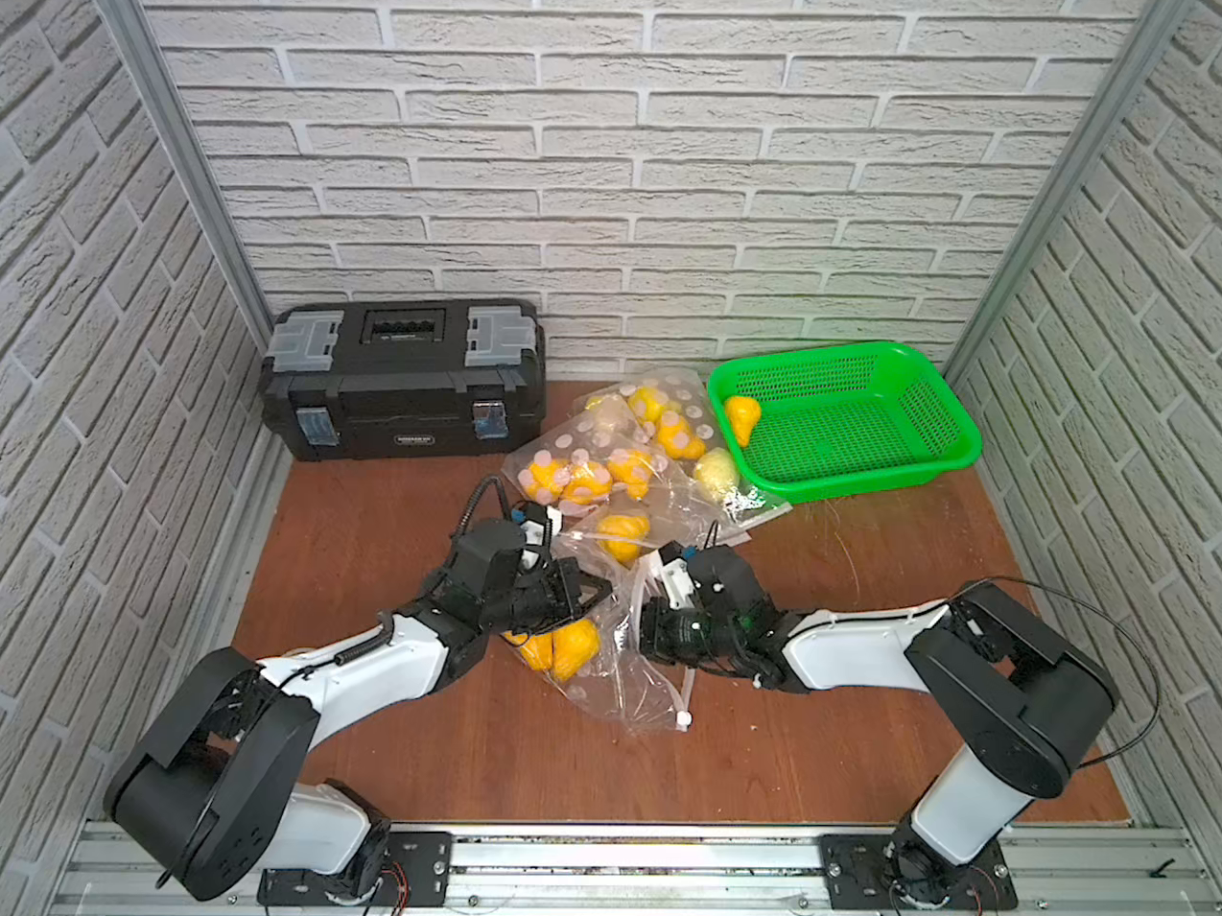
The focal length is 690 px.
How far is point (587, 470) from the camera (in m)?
0.989
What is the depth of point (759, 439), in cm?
114.4
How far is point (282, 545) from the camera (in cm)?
102.1
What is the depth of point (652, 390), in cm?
111.6
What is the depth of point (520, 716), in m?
0.862
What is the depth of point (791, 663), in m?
0.670
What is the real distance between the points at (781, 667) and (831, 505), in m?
0.443
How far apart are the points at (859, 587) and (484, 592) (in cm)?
57.0
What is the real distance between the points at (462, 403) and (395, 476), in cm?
19.4
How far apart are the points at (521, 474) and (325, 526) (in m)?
0.307
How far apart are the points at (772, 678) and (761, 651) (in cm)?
2.7
